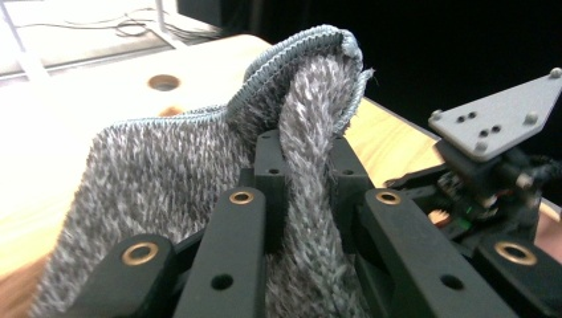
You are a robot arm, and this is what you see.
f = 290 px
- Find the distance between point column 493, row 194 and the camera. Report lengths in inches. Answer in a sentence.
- Along the camera's viewing axis, point column 493, row 194 is 7.3 inches out.
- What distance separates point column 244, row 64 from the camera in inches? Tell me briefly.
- The depth of point column 244, row 64 is 20.2 inches.
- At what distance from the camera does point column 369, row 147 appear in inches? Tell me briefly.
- The depth at point column 369, row 147 is 15.8 inches.
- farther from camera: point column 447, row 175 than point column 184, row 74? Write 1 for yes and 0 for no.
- 0
